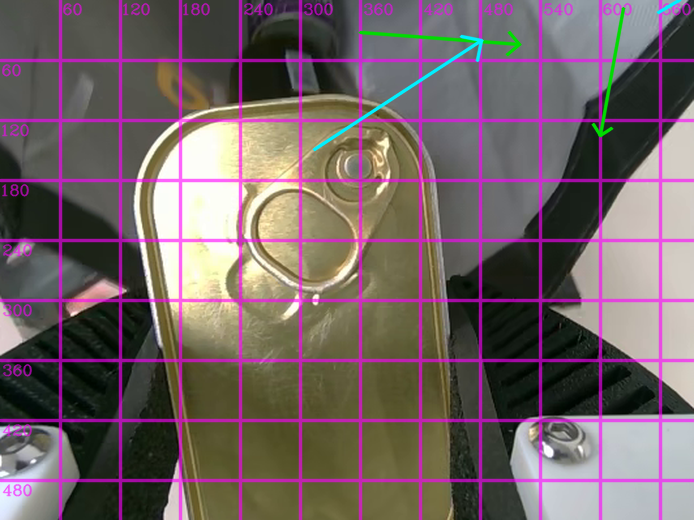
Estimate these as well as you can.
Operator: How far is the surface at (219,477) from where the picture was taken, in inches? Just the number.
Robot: 3.8
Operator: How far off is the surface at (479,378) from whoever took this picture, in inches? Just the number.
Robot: 3.3
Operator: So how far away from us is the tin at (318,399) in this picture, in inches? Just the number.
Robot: 3.8
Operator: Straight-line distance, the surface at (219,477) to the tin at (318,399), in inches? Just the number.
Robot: 0.9
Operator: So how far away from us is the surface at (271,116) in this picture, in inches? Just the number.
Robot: 3.7
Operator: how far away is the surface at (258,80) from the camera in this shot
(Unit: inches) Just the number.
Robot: 10.2
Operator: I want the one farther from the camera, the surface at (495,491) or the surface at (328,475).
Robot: surface at (328,475)
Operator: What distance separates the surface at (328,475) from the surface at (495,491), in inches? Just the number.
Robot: 1.7
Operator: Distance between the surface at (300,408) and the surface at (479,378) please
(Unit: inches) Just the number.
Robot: 1.3
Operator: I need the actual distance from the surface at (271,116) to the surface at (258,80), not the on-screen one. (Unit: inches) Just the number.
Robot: 7.1
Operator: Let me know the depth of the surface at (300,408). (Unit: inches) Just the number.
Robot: 3.8
